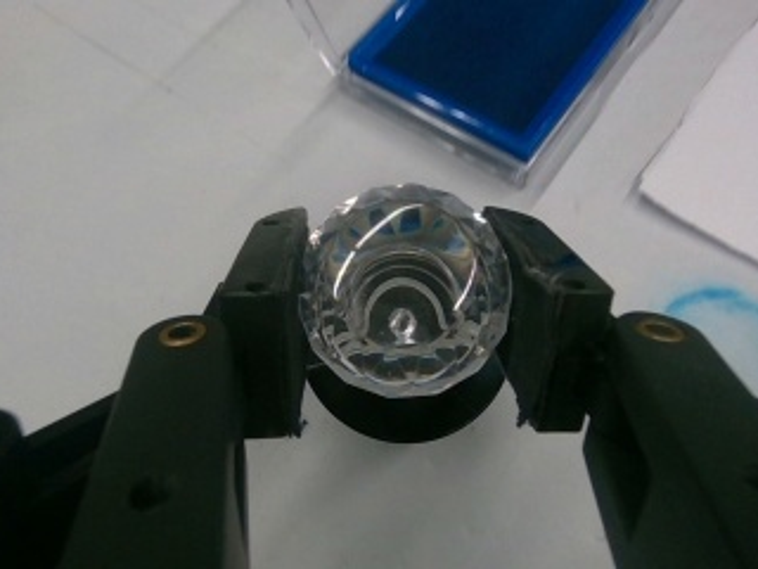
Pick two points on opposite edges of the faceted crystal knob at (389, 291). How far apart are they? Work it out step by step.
Physical span ≈ 3.6 cm
Edges: (306, 291), (510, 291)
Apparent span = 510 - 306 = 204 px
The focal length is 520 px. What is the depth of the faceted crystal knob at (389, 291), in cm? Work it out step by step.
Depth = focal length * physical span / apparent span = 520 * 3.6 / 204 = 9.2 cm
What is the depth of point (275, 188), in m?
0.202
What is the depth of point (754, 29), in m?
0.202
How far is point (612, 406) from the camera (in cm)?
7.5
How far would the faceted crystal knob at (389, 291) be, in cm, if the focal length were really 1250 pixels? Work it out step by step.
Depth = focal length * physical span / apparent span = 1250 * 3.6 / 204 = 22.1 cm
